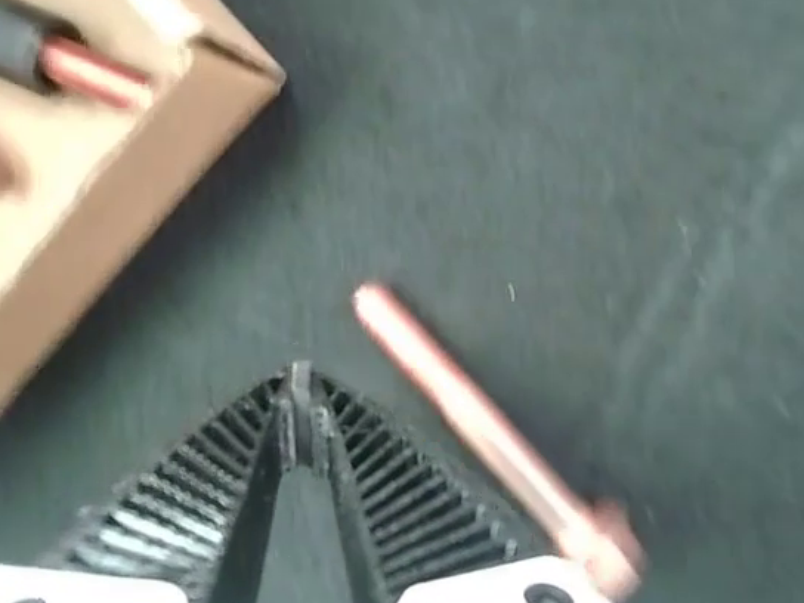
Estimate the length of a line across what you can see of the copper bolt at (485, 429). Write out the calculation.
Real span ≈ 7.8 cm
Edges: (353, 303), (637, 575)
Span in the image = sqrt((637 - 353)^2 + (575 - 303)^2) = 393 px
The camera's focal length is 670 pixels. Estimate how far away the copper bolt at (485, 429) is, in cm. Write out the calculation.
Distance from the camera = focal length * real span / span in the image = 670 * 7.8 / 393 = 13.3 cm
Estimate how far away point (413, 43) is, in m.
0.130
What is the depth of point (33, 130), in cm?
16.0
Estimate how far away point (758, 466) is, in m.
0.130
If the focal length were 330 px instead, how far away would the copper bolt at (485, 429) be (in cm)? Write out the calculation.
Distance from the camera = focal length * real span / span in the image = 330 * 7.8 / 393 = 6.5 cm
